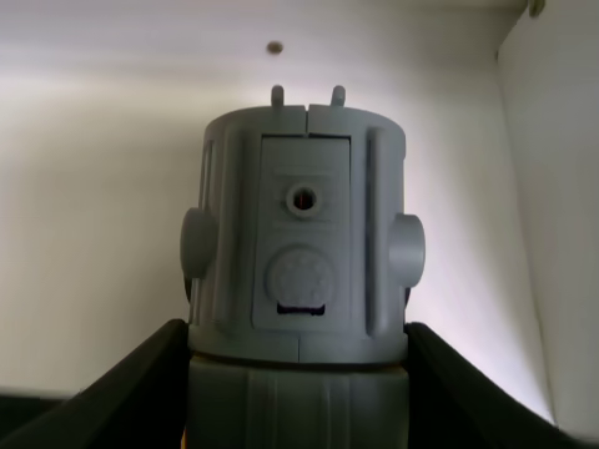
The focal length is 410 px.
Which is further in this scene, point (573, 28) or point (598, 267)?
point (573, 28)

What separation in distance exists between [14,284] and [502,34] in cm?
25.0

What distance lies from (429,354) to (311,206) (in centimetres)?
3.6

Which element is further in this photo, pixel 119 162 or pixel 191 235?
pixel 119 162

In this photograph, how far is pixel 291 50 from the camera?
0.639 ft

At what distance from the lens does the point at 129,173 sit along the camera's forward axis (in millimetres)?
162

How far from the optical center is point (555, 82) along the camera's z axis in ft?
0.561

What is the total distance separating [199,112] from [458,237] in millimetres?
122

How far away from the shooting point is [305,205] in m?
0.080

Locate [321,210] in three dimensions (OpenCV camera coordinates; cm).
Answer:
(0.4, -0.3, 7.9)

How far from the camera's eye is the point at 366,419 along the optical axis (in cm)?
7.4

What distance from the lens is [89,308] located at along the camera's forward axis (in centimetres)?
14.1

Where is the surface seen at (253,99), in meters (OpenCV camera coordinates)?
(-0.021, -0.057, 0.182)

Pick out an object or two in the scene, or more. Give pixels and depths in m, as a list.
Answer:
- white shelf (29, 250): 0.147 m

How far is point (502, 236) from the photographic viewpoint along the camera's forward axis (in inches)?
6.65

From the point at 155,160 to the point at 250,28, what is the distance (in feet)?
0.280

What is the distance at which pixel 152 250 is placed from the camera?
0.497ft

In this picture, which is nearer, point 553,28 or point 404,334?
point 404,334
